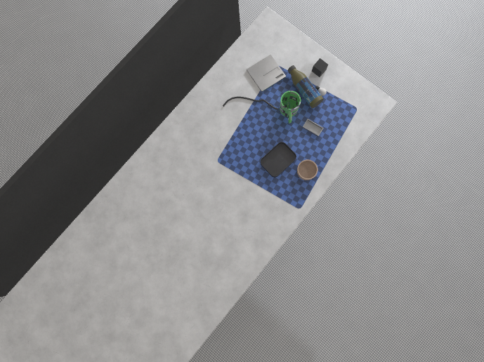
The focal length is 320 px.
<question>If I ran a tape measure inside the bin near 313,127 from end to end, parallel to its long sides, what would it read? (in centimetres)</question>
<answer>approx. 6 centimetres</answer>
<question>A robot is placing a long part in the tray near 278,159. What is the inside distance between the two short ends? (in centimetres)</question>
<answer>approx. 12 centimetres</answer>
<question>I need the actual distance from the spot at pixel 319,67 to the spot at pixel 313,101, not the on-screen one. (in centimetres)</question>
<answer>approx. 14 centimetres</answer>
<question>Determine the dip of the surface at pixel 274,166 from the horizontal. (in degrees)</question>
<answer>approx. 0°</answer>
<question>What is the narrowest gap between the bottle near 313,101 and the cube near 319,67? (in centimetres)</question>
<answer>approx. 4 centimetres</answer>
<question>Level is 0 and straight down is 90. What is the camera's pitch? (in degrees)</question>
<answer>approx. 80°</answer>
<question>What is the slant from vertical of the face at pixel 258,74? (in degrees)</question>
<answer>approx. 90°</answer>
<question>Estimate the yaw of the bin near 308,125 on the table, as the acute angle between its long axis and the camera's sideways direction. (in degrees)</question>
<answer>approx. 32°</answer>
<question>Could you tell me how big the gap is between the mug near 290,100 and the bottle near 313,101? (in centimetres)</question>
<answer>approx. 3 centimetres</answer>
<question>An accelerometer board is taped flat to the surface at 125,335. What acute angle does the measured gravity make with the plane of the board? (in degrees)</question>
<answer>approx. 90°</answer>
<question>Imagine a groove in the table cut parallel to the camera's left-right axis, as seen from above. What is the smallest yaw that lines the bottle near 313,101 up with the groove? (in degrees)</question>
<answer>approx. 56°</answer>
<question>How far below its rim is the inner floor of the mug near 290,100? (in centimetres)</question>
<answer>approx. 7 centimetres</answer>
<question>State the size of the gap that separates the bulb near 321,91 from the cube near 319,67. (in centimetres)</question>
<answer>approx. 4 centimetres</answer>
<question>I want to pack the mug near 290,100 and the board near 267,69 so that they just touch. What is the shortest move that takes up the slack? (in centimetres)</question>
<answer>approx. 7 centimetres</answer>
